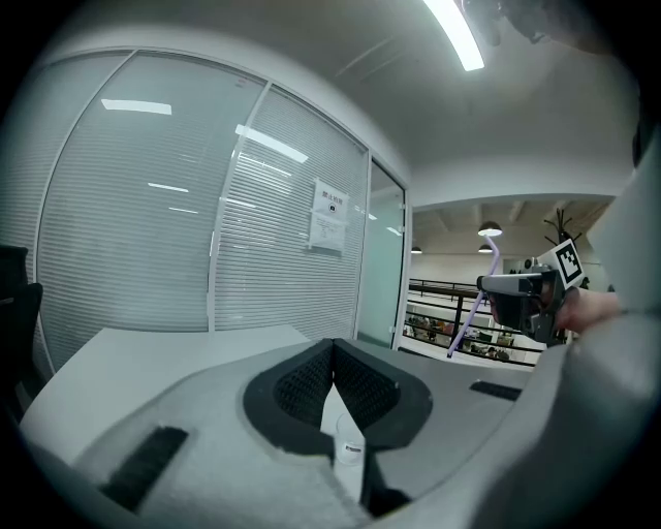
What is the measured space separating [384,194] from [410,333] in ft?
7.379

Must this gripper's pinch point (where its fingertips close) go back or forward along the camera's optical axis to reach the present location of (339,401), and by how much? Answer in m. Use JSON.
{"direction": "forward", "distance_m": 0.247}

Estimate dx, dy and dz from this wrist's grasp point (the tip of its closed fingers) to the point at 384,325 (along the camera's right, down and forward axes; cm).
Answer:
(69.0, 76.4, 178.9)

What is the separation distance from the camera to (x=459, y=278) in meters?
4.874

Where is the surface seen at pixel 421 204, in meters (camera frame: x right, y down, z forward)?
(1.366, -0.900, 2.074)

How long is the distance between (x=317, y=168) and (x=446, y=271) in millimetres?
6273

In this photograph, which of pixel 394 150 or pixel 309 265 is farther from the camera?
pixel 394 150

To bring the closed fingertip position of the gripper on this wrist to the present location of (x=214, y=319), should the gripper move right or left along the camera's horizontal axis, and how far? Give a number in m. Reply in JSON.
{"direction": "left", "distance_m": 0.589}

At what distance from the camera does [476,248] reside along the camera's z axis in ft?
13.389

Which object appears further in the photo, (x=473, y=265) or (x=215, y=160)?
(x=473, y=265)

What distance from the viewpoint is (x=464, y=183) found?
1.609 m

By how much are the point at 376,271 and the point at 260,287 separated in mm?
1210

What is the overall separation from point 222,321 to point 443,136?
3.514 metres

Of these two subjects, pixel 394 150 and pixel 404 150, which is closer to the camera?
pixel 394 150

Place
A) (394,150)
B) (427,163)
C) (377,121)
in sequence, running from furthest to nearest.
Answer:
(427,163) > (394,150) > (377,121)

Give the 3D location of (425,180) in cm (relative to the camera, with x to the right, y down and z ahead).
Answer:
(146.6, -130.7, 205.5)

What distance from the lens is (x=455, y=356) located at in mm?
1618

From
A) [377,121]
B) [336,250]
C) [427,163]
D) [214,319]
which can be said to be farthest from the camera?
[427,163]

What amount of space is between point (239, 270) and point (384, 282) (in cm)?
154.8

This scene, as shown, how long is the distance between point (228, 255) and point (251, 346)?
0.451 meters

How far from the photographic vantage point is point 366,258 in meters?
1.383

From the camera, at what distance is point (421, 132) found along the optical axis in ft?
6.672

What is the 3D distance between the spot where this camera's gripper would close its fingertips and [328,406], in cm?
40.6

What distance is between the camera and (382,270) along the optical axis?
174.1 cm

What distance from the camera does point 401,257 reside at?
206.3 cm

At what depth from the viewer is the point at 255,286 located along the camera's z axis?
2.618 feet

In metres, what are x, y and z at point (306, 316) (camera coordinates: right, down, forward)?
(-0.169, 0.360, 1.015)
